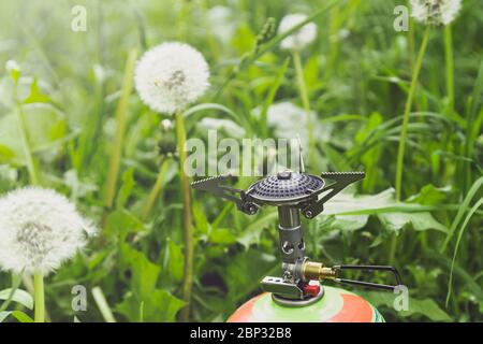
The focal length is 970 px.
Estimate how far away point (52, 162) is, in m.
0.959
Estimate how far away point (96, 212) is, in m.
0.868
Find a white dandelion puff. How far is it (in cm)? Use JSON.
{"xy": [171, 76], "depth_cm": 70.8}
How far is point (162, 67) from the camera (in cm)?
71.2
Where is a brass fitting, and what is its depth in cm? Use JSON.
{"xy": [317, 271], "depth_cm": 62.7}
